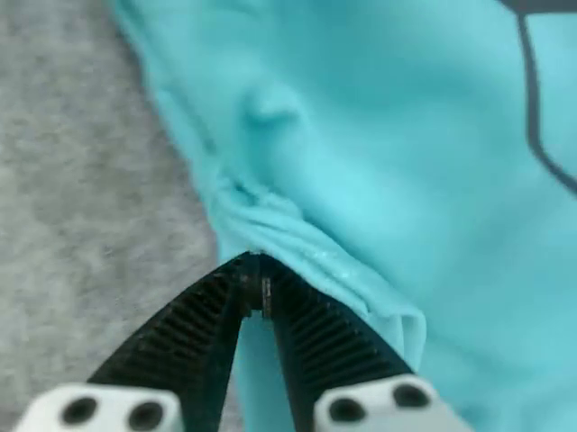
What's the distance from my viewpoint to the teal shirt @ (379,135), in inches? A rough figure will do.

4 in

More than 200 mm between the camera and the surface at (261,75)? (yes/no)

no

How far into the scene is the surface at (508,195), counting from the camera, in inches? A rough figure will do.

4 in

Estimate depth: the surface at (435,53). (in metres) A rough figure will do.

0.09 m

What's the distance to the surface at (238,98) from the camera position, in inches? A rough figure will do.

4 in

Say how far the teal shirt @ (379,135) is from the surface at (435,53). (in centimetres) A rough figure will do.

2 cm

